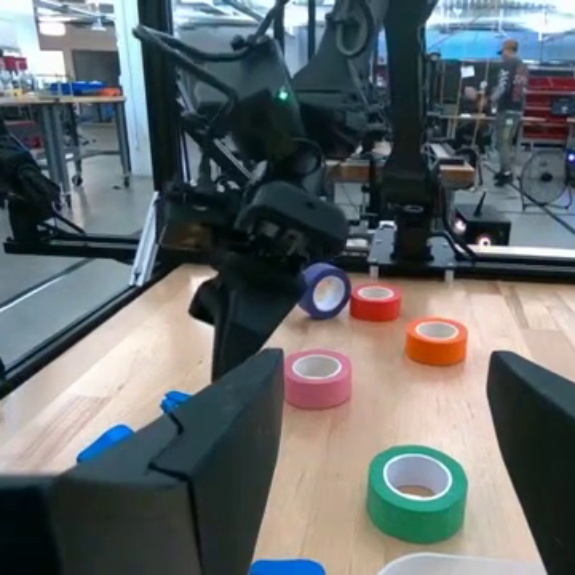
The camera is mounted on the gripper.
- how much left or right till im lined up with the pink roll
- 1.4in to the left.
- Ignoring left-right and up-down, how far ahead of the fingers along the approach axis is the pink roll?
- 12.2in.
